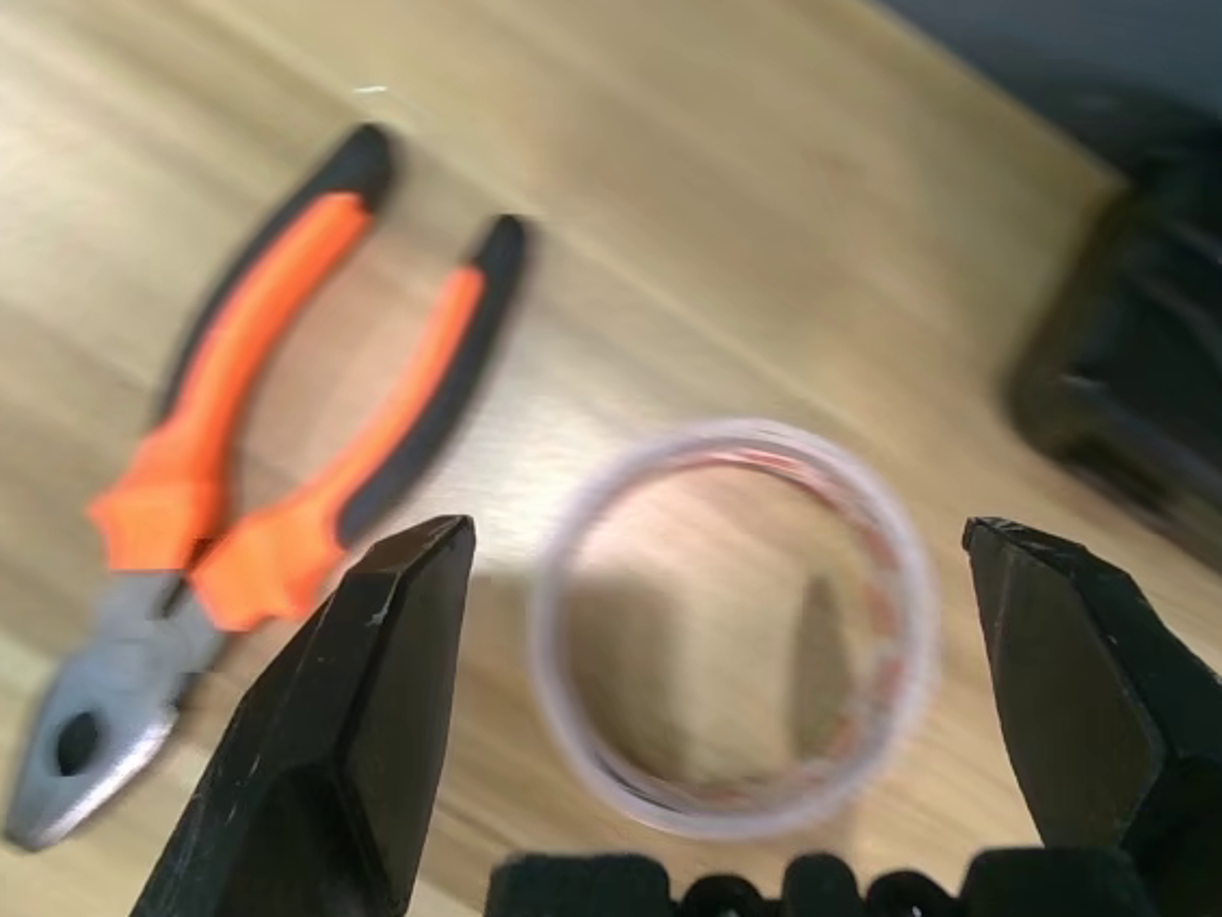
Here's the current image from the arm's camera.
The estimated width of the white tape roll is 9.3 cm.
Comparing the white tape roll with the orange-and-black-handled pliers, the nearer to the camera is the orange-and-black-handled pliers.
